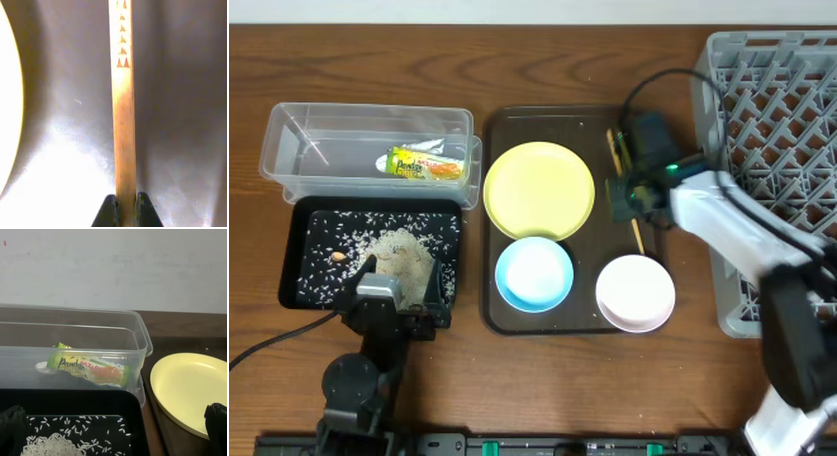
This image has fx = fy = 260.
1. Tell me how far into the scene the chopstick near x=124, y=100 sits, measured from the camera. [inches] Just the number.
3.7
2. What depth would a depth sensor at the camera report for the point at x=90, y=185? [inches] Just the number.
5.1
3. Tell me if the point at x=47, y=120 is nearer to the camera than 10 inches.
yes
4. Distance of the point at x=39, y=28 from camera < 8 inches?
yes
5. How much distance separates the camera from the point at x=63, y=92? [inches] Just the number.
5.1
